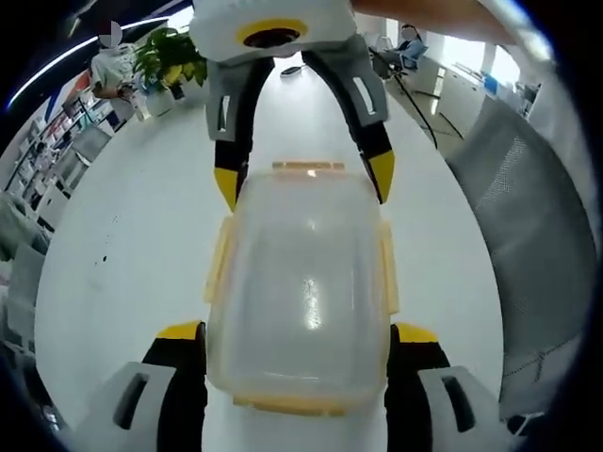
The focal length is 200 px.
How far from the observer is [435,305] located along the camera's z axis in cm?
15.7

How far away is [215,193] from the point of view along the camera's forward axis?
25.3cm

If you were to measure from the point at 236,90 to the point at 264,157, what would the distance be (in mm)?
181

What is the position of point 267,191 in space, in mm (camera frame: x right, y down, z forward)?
(-28, -36, 169)

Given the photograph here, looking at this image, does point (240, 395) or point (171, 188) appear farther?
point (171, 188)

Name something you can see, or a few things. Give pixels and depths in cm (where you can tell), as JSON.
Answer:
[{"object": "clear plastic container", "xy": [301, 273]}, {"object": "grey mesh chair", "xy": [537, 245]}, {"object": "person", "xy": [108, 71]}, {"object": "white table", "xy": [140, 217], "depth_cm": 25.1}, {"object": "potted plant", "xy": [170, 58]}]

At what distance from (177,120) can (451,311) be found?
2.401 ft

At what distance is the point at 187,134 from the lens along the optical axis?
37.1 cm

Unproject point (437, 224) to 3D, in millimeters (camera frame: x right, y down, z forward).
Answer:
(169, -11, 202)

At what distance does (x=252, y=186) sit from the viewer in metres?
0.17

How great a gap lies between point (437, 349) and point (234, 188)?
0.17 meters

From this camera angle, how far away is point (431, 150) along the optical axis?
276mm

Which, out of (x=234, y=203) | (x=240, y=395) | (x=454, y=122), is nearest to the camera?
(x=240, y=395)

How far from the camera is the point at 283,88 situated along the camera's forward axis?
45.6 centimetres

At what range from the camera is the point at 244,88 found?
10.2 centimetres

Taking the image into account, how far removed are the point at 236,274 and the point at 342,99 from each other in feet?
0.47

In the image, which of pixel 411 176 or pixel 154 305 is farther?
pixel 411 176

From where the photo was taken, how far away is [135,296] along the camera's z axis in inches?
7.22
